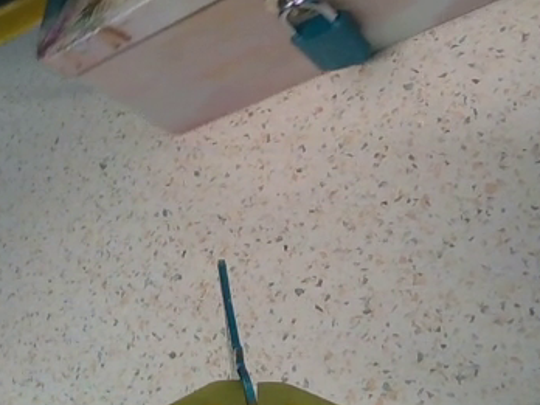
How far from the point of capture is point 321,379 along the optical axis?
0.749ft

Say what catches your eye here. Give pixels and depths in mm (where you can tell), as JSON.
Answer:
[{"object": "thin metal shackle", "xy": [326, 11], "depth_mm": 227}, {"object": "thin flat metal key", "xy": [230, 315]}]

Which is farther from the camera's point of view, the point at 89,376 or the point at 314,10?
the point at 89,376

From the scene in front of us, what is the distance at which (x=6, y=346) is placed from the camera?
35.5 centimetres

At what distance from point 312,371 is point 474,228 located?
79mm

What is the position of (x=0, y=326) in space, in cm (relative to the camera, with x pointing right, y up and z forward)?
(-16.5, -7.6, 36.6)

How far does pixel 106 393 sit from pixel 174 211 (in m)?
0.094

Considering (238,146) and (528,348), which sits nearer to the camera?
(528,348)

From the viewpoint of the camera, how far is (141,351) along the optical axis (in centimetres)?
28.8

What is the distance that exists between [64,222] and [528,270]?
0.872 ft

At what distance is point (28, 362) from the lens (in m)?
0.337

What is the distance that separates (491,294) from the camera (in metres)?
0.203

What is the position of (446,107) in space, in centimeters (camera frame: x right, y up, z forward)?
(6.8, 3.7, 23.8)

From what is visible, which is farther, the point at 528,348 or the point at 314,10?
the point at 314,10

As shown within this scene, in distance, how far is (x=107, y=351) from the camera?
30.2cm

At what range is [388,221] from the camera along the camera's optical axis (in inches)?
9.25

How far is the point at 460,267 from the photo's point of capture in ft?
0.697

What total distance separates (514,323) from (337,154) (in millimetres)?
100
